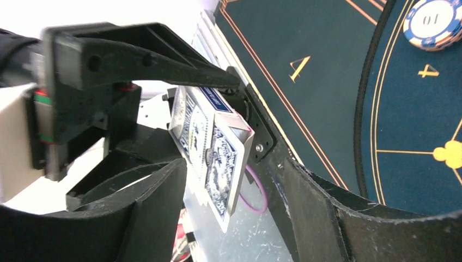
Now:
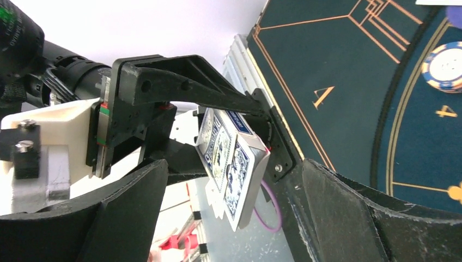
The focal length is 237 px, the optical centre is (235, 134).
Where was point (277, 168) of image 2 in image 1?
[257, 148]
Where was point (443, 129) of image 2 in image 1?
[426, 89]
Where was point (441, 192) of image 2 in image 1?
[425, 155]
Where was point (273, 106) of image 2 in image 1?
[248, 84]
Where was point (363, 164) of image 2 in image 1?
[345, 135]
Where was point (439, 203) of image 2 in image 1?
[424, 166]
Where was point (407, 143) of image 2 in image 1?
[390, 109]
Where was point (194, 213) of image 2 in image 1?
hidden
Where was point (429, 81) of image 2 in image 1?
[410, 40]
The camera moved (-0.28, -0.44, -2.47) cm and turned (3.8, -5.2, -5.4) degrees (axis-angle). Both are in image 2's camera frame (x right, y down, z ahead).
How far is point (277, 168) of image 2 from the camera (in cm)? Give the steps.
Same point in image 1: (257, 148)
Lens distortion: small
Without the rotation = (257, 148) rotated by (-3.8, 5.2, 5.4) degrees = (277, 167)
Disparity in y = 167 - 168 = -1 px, too small to triangulate
Estimated depth ≈ 44.4 cm
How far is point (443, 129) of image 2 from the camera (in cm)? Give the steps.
Same point in image 1: (426, 89)
Lens distortion: small
Without the rotation = (426, 89) rotated by (-3.8, 5.2, 5.4) degrees = (466, 123)
Disparity in x = 466 - 443 = 23 px
Pixels from centre = 466 - 235 = 231 px
Depth = (focal length × move right - pixels from centre × move ahead) / disparity = (237 × (-0.28) - 231 × (-2.47)) / 23 = (-66.36 - (-570.57)) / 23 = 504.21 / 23 = 21.9 cm
